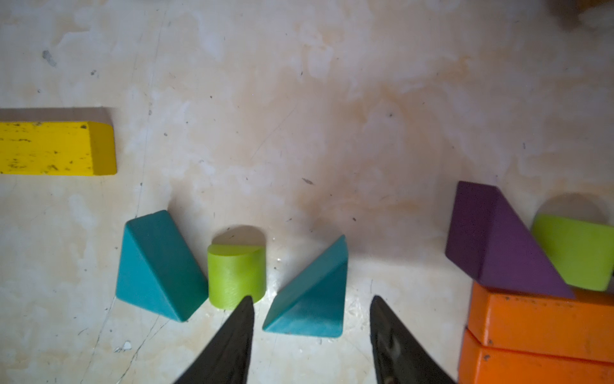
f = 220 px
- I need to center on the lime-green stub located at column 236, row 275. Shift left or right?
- Left.
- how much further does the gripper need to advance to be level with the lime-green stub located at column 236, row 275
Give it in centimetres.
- 2.6 cm.
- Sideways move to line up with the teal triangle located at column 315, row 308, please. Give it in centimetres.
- 0.3 cm right.
